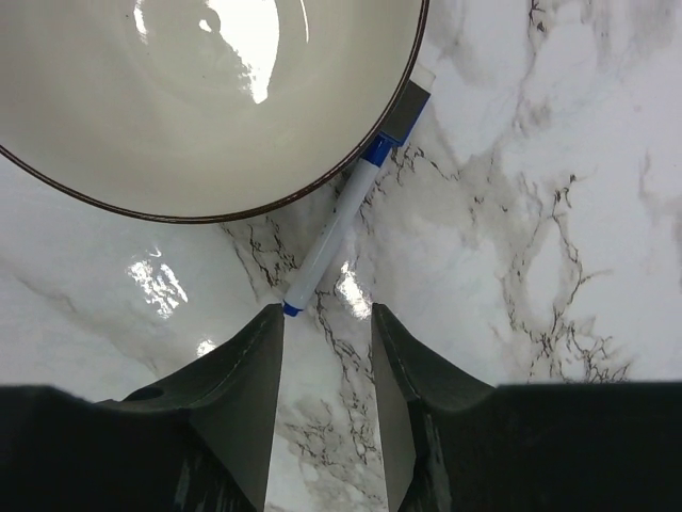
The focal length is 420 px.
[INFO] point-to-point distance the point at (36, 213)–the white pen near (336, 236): 11.4 centimetres
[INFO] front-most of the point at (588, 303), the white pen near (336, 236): The white pen near (336, 236)
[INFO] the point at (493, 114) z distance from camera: 17.5 centimetres
